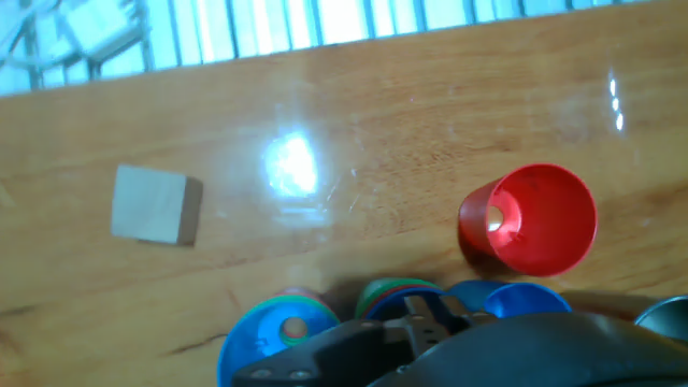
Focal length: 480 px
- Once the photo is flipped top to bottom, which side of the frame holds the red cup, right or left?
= right
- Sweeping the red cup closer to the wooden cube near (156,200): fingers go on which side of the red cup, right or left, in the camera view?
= right
